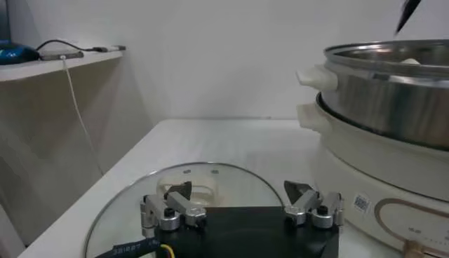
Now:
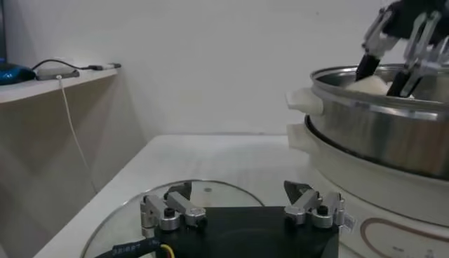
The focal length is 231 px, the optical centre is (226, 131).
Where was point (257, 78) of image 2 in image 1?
[265, 60]
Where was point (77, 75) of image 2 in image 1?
[81, 56]
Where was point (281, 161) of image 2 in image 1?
[289, 145]
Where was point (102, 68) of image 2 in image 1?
[106, 50]
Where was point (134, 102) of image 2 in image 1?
[139, 85]
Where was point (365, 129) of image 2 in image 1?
[384, 103]
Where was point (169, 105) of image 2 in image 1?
[175, 88]
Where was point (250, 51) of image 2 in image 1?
[258, 31]
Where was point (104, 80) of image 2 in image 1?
[109, 63]
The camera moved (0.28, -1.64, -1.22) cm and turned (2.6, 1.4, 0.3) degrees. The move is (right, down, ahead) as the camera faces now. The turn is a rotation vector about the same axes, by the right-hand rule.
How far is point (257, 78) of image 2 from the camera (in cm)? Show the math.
In image 1: (265, 60)
Lens distortion: small
Corrected for the turn = (265, 60) rotated by (-2.6, -1.4, -0.3) degrees = (258, 71)
Disparity in y = 71 - 78 = -7 px, too small to triangulate
Estimated depth: about 63.6 cm
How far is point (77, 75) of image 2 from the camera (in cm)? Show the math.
In image 1: (81, 56)
Lens distortion: small
Corrected for the turn = (81, 56) rotated by (-2.6, -1.4, -0.3) degrees = (75, 67)
Disparity in y = 67 - 75 = -8 px, too small to triangulate
Estimated depth: about 53.0 cm
